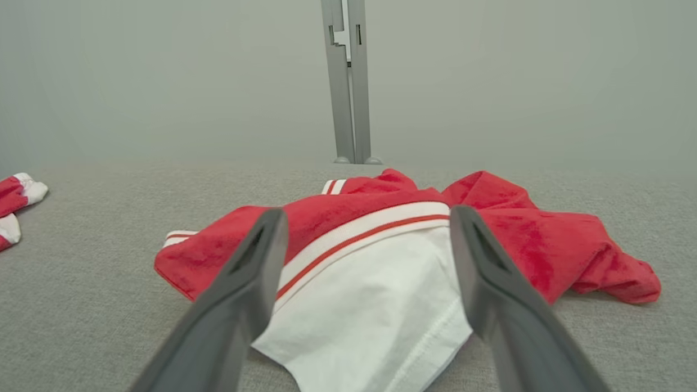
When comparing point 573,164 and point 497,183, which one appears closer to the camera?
point 497,183

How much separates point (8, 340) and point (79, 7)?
2.623 ft

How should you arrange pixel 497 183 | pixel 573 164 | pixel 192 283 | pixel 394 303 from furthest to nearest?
1. pixel 573 164
2. pixel 497 183
3. pixel 192 283
4. pixel 394 303

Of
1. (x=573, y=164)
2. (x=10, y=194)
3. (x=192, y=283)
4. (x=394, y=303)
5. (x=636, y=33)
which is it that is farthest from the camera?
(x=573, y=164)

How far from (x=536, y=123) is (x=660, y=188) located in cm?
36.0

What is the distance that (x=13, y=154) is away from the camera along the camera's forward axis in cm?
105.5

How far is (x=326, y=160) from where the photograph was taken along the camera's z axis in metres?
0.87

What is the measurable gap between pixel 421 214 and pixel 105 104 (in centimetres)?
93.5

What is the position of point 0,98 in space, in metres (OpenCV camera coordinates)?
(-0.861, -0.241, 0.975)

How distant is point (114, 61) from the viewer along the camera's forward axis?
866 millimetres

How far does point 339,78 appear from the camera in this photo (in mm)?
784

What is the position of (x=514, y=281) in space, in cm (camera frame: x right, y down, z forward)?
(3.3, 1.7, 8.1)

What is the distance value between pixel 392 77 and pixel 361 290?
61.2cm

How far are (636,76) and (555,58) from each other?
0.14m

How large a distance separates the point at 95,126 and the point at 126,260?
2.534 feet

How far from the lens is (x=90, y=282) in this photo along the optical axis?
0.33 meters

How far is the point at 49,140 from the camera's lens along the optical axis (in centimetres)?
100.8

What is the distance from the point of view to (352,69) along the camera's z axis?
0.77 m

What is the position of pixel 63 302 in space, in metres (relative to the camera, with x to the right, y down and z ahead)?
(-0.219, 0.082, 0.309)

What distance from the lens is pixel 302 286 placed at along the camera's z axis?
0.24 meters

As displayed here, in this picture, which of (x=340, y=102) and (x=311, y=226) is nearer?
(x=311, y=226)

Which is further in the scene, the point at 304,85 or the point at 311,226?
the point at 304,85

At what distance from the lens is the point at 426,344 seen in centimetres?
21.5
